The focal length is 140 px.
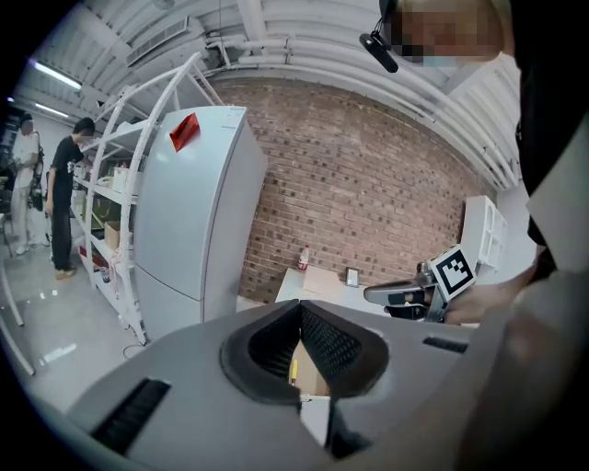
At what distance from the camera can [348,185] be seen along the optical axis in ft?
3.496

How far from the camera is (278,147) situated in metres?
1.051

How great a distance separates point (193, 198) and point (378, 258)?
4.393 feet

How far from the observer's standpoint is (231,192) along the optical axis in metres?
0.607

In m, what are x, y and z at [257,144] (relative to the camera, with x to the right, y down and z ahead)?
(-0.234, -0.509, 0.700)

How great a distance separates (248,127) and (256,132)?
652 mm

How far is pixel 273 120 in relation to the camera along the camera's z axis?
1030mm

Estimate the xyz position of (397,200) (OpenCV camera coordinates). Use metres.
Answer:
(0.878, -0.298, 1.064)

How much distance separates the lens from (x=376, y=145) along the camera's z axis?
103.1 centimetres

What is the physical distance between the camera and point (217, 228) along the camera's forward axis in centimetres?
57.3

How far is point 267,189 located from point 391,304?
3.558 feet

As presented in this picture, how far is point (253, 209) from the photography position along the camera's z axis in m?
0.967

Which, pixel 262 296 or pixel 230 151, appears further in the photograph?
pixel 262 296

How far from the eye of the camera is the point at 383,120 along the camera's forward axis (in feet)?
3.306

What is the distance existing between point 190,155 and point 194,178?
113 millimetres

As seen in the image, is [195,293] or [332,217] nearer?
[195,293]
